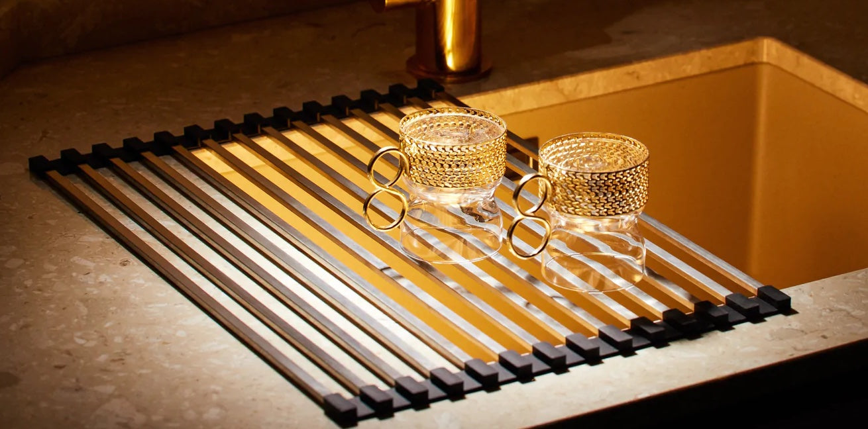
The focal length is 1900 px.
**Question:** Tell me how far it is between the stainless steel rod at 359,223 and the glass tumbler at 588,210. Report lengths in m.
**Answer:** Somewhere around 0.18 m.

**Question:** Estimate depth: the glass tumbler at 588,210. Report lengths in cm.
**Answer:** Estimated at 123 cm.

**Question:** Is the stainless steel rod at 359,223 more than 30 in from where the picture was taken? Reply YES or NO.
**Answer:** YES.

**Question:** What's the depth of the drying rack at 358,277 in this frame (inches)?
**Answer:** Roughly 50 in.

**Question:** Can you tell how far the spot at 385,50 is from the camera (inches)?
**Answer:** I'd estimate 66 in.

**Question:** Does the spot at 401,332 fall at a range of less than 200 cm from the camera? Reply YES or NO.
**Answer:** YES.

